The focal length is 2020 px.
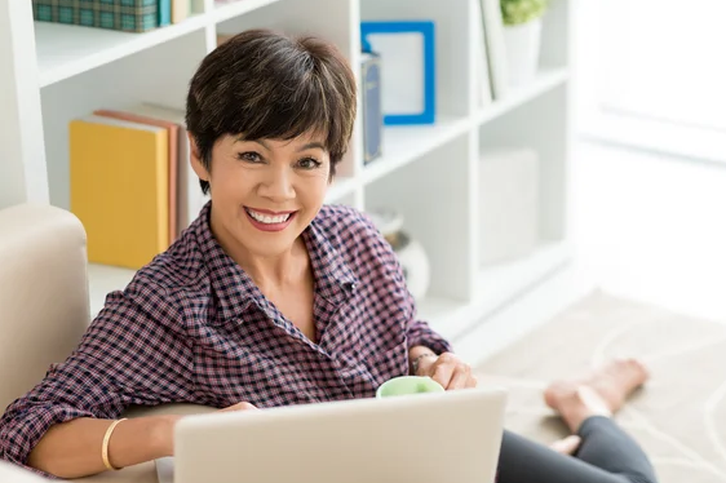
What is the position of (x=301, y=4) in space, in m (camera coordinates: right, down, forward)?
(-0.13, -0.50, 4.23)

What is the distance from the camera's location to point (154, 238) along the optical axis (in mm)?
3728

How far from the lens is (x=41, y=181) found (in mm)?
3148

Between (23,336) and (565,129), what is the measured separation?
2.97 metres

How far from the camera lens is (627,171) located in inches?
270

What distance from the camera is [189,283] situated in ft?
9.34

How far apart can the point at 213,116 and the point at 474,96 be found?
2182 millimetres

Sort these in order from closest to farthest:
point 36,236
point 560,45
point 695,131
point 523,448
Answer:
point 36,236, point 523,448, point 560,45, point 695,131

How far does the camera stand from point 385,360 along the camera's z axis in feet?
10.3

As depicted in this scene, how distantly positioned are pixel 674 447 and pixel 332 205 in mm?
1364

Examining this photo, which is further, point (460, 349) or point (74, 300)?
point (460, 349)

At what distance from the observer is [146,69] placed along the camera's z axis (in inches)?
151

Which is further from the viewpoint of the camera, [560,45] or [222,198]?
[560,45]

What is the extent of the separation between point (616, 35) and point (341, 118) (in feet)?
15.1

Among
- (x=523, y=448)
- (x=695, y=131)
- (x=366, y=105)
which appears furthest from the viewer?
(x=695, y=131)

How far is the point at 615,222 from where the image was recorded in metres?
6.26

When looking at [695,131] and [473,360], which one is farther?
[695,131]

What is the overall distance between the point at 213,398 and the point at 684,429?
1.86 metres

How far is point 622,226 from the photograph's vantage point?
245 inches

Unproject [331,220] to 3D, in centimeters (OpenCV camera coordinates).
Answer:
(-5, -3, 321)

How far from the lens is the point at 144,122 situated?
3.68 metres

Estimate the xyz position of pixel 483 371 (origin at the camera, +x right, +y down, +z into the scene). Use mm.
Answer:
(292, 314, 4893)

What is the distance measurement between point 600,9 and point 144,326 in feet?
15.7
